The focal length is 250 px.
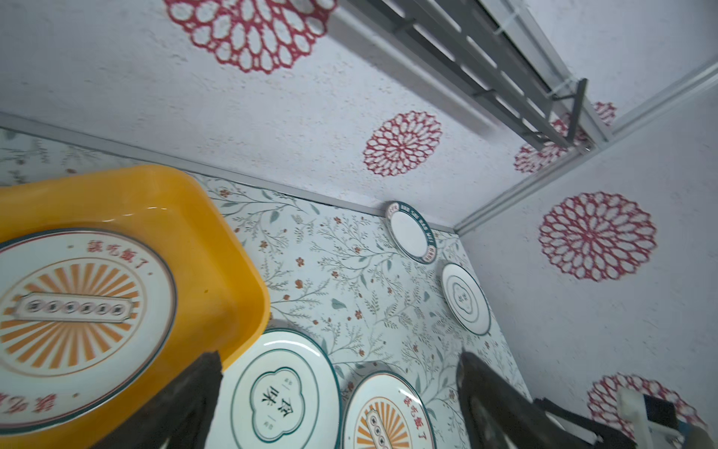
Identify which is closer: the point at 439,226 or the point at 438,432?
the point at 438,432

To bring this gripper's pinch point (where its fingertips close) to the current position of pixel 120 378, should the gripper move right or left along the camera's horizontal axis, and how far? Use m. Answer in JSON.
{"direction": "left", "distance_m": 0.203}

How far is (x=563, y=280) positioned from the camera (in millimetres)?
660

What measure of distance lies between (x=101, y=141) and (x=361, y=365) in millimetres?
523

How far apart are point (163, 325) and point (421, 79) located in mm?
493

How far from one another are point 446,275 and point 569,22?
51.5cm

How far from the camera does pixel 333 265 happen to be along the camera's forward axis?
0.492 meters

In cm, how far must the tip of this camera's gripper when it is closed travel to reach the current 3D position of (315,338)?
33.2

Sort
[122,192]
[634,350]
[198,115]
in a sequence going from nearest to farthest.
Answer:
[122,192] < [198,115] < [634,350]

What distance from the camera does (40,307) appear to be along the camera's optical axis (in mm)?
233

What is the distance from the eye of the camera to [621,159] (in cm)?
60.5

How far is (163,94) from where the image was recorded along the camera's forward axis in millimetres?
363

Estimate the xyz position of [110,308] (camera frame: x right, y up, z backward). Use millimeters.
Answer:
(-235, -83, -260)

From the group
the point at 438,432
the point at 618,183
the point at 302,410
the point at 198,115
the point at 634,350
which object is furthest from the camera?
the point at 618,183

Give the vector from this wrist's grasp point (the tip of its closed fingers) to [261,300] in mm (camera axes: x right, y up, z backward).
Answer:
(-94, -40, -220)

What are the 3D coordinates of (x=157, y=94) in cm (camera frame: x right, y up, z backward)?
(-26.0, 17.4, -36.1)

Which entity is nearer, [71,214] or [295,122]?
[71,214]

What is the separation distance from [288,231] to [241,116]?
0.658 feet

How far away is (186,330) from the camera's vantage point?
30.9 centimetres

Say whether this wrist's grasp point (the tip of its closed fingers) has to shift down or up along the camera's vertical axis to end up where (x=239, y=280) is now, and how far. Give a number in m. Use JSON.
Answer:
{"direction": "down", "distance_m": 0.023}

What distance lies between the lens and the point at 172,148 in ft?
1.426

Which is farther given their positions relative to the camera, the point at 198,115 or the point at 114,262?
the point at 198,115

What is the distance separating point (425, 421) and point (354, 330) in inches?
6.97

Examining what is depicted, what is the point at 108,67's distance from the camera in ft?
1.063

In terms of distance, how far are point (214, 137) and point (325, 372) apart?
40.2 centimetres

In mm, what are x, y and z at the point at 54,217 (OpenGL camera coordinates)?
(-308, 5, -272)

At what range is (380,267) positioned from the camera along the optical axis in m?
0.562
